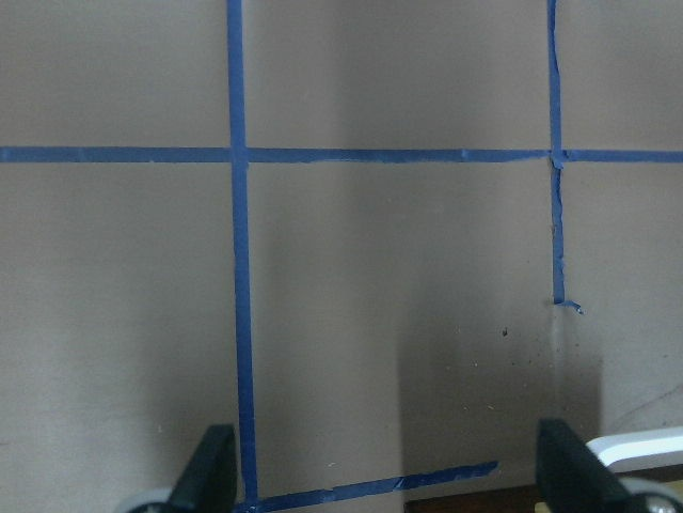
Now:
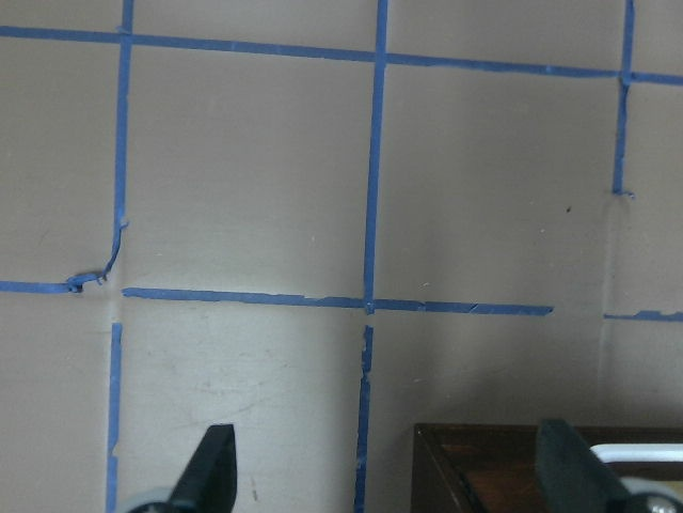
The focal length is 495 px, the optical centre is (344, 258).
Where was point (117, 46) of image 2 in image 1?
out of view
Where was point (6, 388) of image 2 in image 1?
out of view
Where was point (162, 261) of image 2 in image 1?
out of view
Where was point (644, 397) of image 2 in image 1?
out of view
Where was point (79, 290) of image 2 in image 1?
out of view
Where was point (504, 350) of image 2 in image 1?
out of view
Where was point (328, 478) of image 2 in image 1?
out of view
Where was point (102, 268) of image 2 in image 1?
out of view
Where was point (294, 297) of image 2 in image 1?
out of view
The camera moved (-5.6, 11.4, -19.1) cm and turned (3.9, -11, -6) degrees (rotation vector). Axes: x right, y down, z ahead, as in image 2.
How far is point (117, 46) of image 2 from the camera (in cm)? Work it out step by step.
Same point in image 1: out of view, so can't triangulate
Depth by eye ≈ 46.6 cm
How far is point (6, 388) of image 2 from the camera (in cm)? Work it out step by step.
Same point in image 1: out of view, so can't triangulate
Depth by eye ≈ 47.0 cm
